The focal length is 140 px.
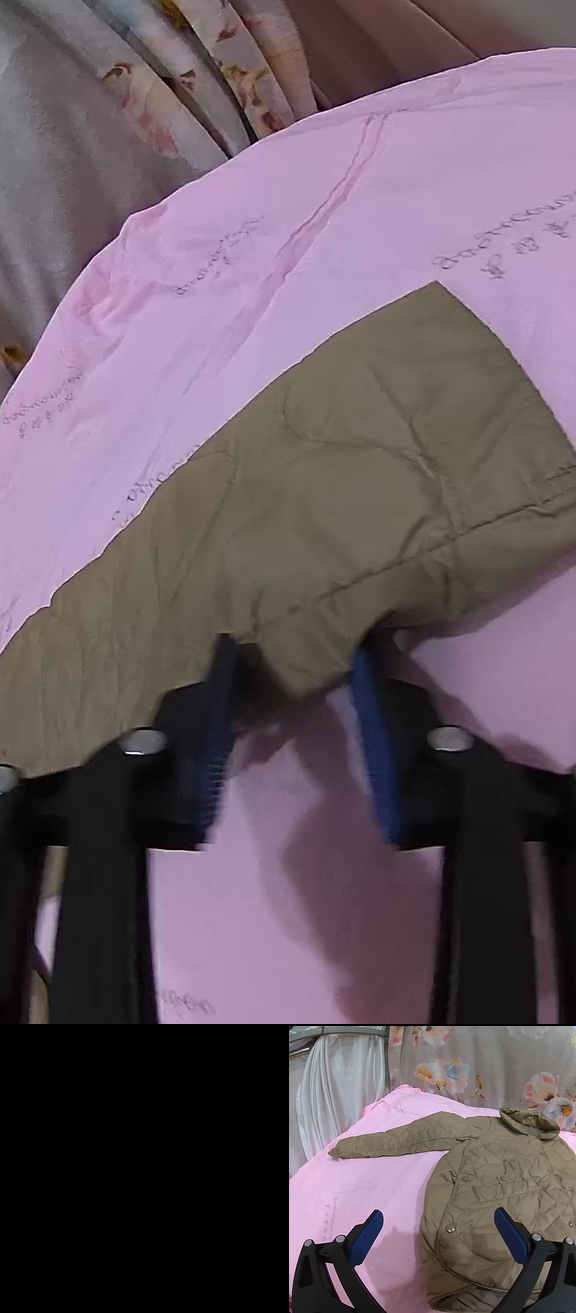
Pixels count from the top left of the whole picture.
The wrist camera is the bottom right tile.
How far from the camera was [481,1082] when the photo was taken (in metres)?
0.499

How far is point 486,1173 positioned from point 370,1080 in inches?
24.05

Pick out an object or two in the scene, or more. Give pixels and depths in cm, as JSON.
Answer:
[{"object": "metal snap buttons", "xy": [451, 1228], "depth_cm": 17.1}, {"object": "grey floral curtain", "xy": [493, 1066], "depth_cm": 41.0}, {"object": "white drape", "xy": [338, 1092], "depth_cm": 34.8}, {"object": "collar", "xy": [529, 1123], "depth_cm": 41.9}, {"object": "pink bed cover", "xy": [350, 1193], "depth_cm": 23.7}, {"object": "khaki quilted jacket", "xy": [515, 1193], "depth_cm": 20.2}]

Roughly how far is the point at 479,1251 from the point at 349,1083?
0.624 metres

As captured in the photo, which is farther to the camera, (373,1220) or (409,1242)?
(409,1242)

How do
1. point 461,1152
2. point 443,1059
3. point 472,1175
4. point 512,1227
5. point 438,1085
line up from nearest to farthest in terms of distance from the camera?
point 512,1227
point 472,1175
point 461,1152
point 443,1059
point 438,1085

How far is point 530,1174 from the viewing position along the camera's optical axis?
23.6cm

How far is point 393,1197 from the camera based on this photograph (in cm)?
23.7

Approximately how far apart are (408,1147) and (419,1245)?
0.806ft

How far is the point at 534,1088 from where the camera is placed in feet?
1.281

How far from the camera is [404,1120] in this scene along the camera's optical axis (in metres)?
0.456

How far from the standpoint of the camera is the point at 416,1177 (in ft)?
0.899

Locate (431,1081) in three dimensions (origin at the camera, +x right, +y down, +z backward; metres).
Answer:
(-0.008, -0.454, -0.596)

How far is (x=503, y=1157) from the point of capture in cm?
28.4

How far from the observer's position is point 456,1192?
0.705 feet

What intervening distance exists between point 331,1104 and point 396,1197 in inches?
16.41

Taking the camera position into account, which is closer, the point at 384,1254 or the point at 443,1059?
the point at 384,1254

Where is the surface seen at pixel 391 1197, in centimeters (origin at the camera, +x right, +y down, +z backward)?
(-7.4, 5.1, -23.5)
